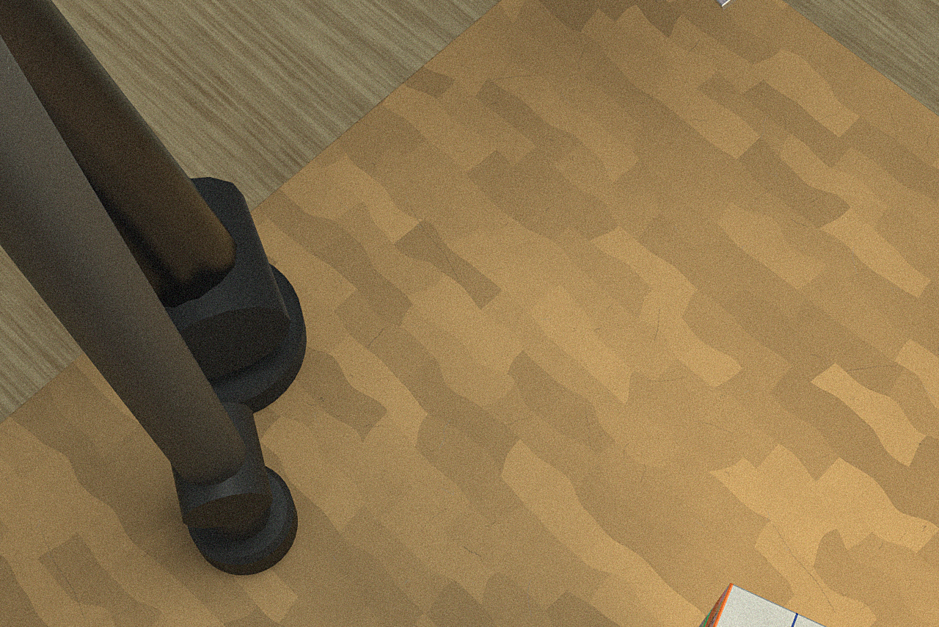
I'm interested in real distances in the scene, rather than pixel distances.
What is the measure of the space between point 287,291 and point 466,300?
127 millimetres

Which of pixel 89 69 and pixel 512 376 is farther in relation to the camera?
pixel 512 376

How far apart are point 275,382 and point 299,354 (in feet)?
0.10

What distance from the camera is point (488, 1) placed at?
1948mm

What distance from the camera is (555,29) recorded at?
111.5cm

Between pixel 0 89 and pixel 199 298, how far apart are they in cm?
40.9

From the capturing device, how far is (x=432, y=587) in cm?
93.4

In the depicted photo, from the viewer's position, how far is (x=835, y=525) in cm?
95.4

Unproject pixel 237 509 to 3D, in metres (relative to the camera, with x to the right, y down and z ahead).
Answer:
(-0.133, 0.112, 0.826)

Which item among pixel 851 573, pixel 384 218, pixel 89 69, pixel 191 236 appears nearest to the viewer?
pixel 89 69

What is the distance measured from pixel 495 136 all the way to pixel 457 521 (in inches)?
11.74

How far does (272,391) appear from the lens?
38.05 inches

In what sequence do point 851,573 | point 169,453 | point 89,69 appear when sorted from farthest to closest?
point 851,573, point 169,453, point 89,69

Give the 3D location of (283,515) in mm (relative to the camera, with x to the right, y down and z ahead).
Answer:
(-119, 129, 917)

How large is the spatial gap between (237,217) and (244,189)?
94.2 centimetres

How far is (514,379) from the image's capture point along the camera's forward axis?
0.99 metres

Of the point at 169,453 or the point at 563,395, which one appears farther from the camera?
the point at 563,395

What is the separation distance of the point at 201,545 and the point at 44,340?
0.90m

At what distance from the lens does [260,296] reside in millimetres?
871

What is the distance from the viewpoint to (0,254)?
5.851 feet

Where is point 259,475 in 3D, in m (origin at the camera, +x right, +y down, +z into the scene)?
(-0.120, 0.092, 0.820)

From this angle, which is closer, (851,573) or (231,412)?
(231,412)

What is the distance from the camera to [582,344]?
3.300 feet
